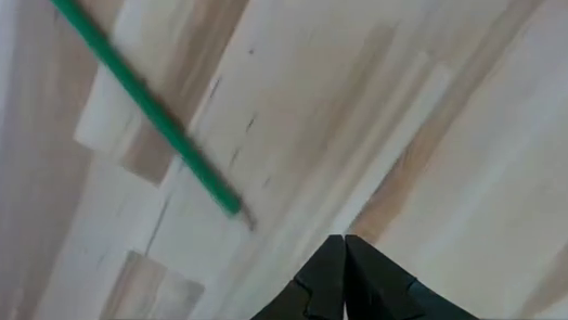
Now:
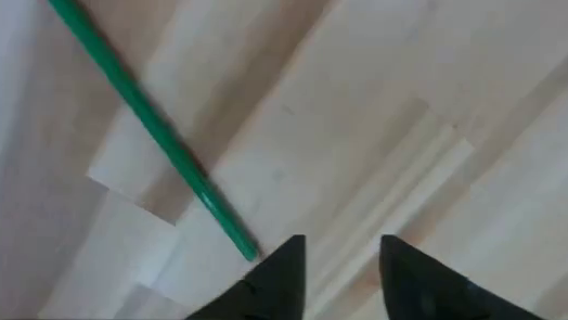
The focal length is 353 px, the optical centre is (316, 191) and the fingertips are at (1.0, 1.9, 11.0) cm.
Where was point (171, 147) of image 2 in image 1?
[146, 102]
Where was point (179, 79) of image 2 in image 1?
[146, 34]
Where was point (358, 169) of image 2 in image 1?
[333, 108]
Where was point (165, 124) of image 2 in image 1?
[139, 81]
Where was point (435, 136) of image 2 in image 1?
[409, 63]
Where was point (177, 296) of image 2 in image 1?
[170, 263]
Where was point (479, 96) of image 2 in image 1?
[451, 13]
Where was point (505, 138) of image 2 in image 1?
[488, 58]
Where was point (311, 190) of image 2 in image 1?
[289, 132]
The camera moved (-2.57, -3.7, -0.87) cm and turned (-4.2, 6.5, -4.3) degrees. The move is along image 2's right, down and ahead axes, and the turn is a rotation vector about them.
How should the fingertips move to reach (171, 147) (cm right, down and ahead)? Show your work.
Same point in image 1: (146, 102)
Lens distortion: small
With the camera's turn undone = (146, 102) rotated by (4.2, -6.5, 4.3) degrees = (98, 52)
Disparity in y = 52 − 147 = -95 px
Pixels from centre = 52 − 191 = -139 px
Depth = (focal length × move down − pixels from centre × move ahead) / disparity = (353 × (-3.7) − (-139) × (-0.87)) / (-95) = (-1306.1 − 120.93) / (-95) = -1427.03 / (-95) = 15.0 cm
Right of the camera = (x − centre x) × depth / focal length = (171 − 316) × 15.0 / 353 = -6.2 cm
Down from the camera = (y − centre y) × depth / focal length = (147 − 191) × 15.0 / 353 = -1.9 cm
From the fingertips = (right, down, depth) − fingertips = (-6.2, -1.9, 15.0) − (1.0, 1.9, 11.0) = (-7.2, -3.8, 4.0) cm
If I closed now, would that point be between the fingertips? no
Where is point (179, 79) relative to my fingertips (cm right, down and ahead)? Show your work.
Same point in image 1: (146, 34)
Lens distortion: small
With the camera's turn undone = (146, 34) rotated by (4.2, -6.5, 4.3) degrees = (100, -25)
Disparity in y = -25 − 79 = -104 px
Pixels from centre = -25 − 191 = -216 px
Depth = (focal length × move down − pixels from centre × move ahead) / disparity = (353 × (-3.7) − (-216) × (-0.87)) / (-104) = (-1306.1 − 187.92) / (-104) = -1494.02 / (-104) = 14.4 cm
Right of the camera = (x − centre x) × depth / focal length = (179 − 316) × 14.4 / 353 = -5.6 cm
Down from the camera = (y − centre y) × depth / focal length = (79 − 191) × 14.4 / 353 = -4.6 cm
From the fingertips = (right, down, depth) − fingertips = (-5.6, -4.6, 14.4) − (1.0, 1.9, 11.0) = (-6.6, -6.5, 3.4) cm
If I closed now, would that point be between the fingertips? no
